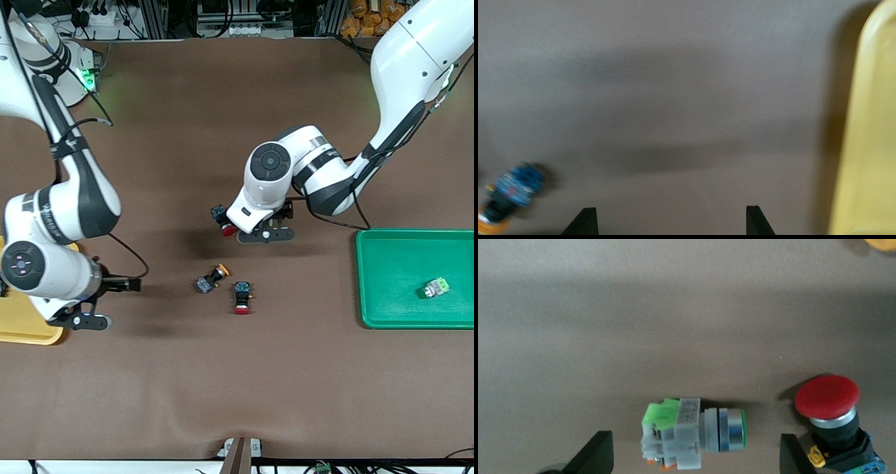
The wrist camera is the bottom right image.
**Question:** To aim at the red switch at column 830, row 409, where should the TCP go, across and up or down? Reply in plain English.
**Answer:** Before approaching the red switch at column 830, row 409, the arm must first move 3.1 inches right and 0.9 inches up.

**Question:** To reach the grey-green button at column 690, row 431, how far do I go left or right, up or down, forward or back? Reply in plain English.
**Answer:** To touch the grey-green button at column 690, row 431, the robot must shift its gripper 0.1 inches left, 0.4 inches up and 0.1 inches forward.

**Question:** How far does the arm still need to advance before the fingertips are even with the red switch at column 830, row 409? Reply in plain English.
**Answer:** Moving straight along its axis, the tool tip reaches the level of the red switch at column 830, row 409 after 0.2 inches.

